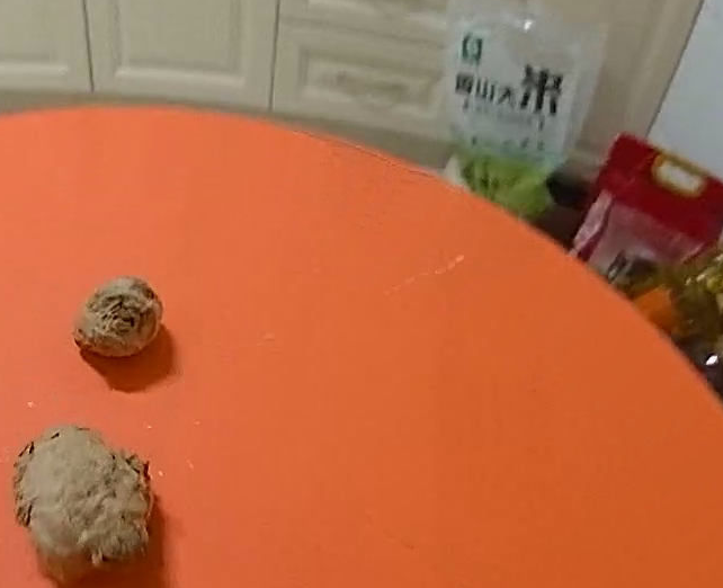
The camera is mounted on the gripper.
Locate the table and estimate the distance from the camera (millimetres). Answer "none" if you can't see it.
(315, 409), 194 mm
